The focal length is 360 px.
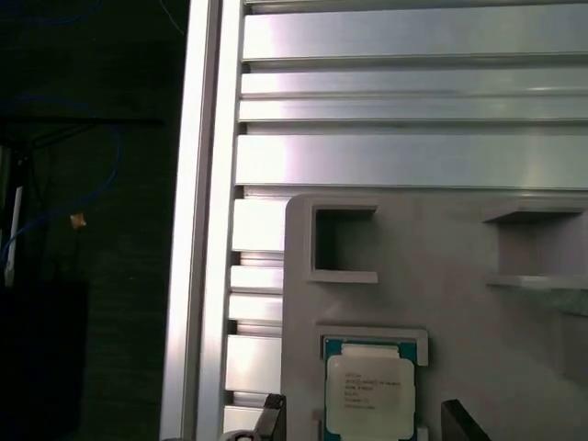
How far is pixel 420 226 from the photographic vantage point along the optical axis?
0.198 meters

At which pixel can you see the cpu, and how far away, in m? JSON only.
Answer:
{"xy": [369, 396], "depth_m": 0.181}

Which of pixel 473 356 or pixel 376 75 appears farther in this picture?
pixel 376 75

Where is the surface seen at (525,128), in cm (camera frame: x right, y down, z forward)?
(13.1, -5.5, 20.4)

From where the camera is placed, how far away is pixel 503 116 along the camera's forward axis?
0.205 metres

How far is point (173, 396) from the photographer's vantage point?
206 millimetres

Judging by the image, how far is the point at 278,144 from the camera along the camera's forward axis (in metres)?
0.217

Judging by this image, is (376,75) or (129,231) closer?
(376,75)

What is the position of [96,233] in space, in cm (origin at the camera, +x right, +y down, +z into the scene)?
(-59.7, 2.6, 108.4)

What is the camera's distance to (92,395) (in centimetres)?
102.4

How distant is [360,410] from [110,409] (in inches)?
42.94

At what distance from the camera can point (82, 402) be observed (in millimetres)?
1022

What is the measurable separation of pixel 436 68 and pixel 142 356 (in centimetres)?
107.7

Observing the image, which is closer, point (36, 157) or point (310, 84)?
point (310, 84)

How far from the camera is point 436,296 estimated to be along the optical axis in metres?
0.193

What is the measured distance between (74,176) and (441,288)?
3.931 feet

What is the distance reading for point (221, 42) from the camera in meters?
0.226

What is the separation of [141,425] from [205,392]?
1002 millimetres
